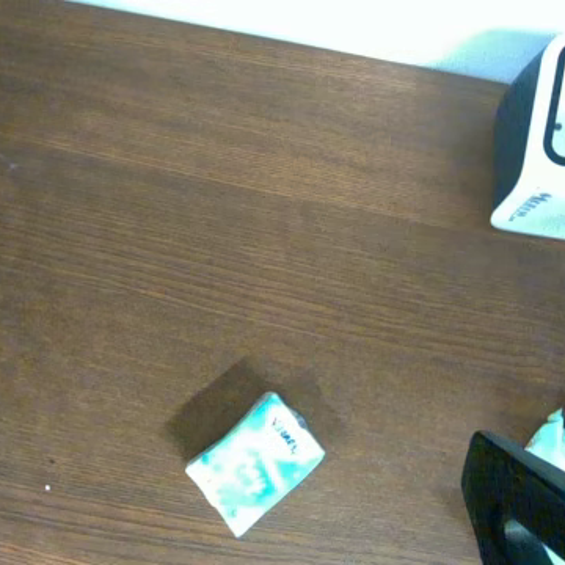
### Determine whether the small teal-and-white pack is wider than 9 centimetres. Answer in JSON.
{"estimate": false}

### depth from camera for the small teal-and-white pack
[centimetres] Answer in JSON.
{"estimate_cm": 31.6}

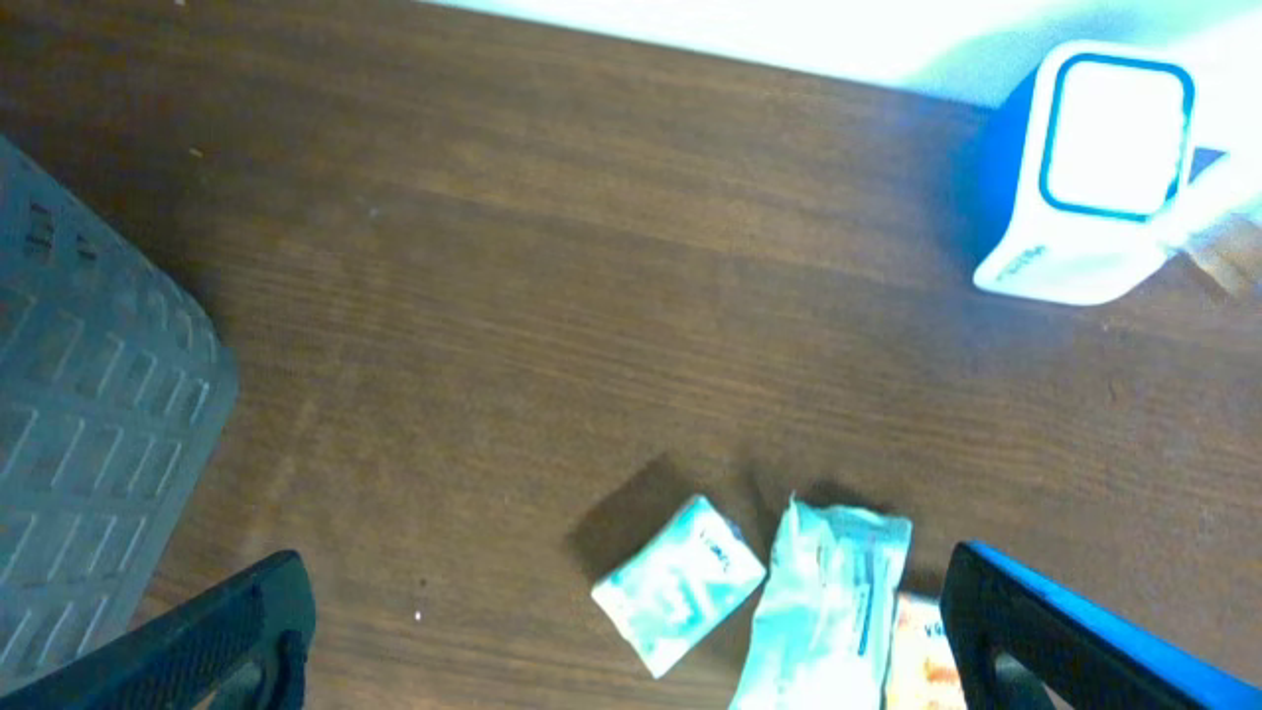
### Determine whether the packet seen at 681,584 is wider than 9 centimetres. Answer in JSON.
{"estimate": false}

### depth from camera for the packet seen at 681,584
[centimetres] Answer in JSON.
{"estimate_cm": 31.7}

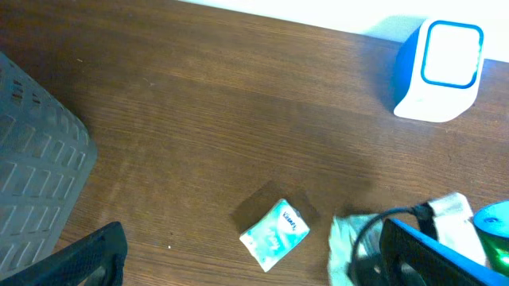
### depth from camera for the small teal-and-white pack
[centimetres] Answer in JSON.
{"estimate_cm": 31.7}

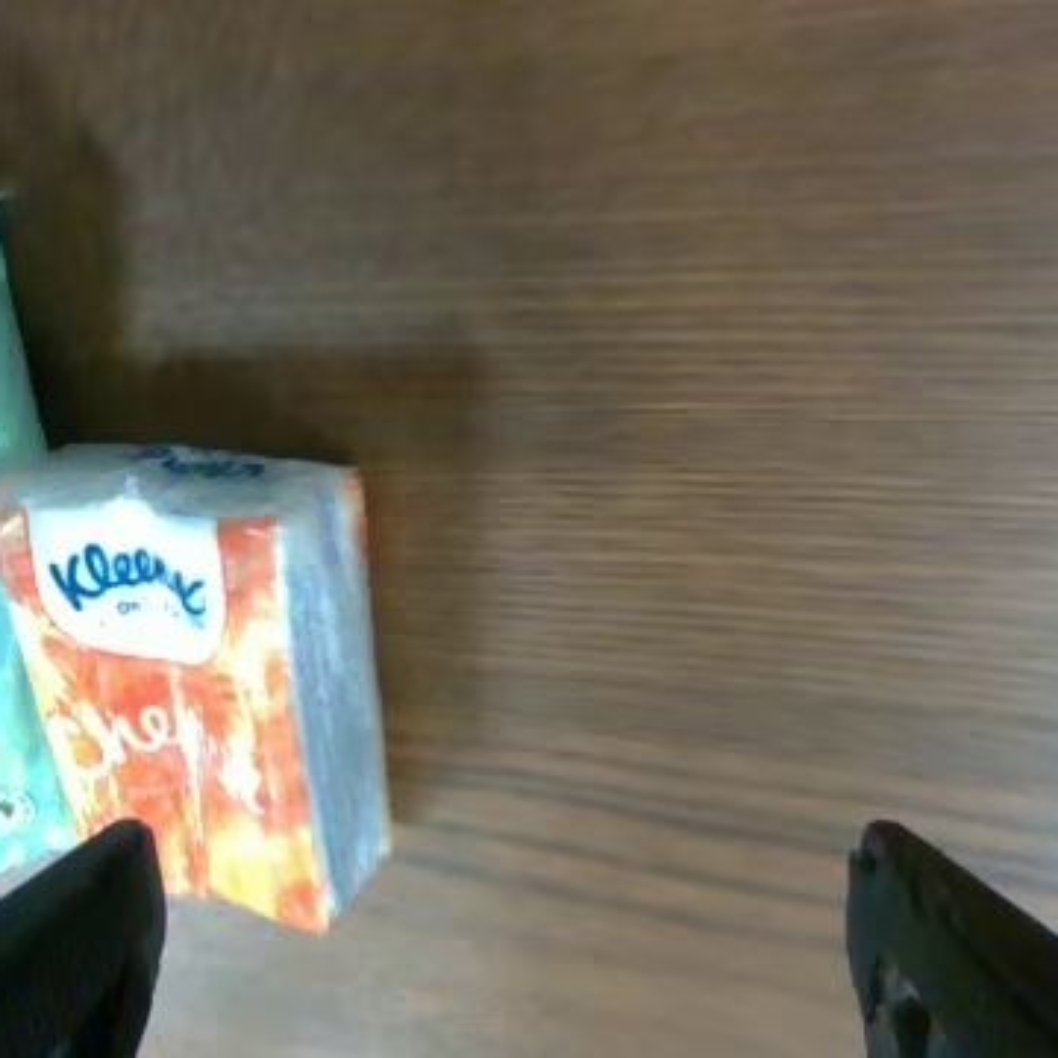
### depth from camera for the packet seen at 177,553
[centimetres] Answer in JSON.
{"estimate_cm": 13.2}

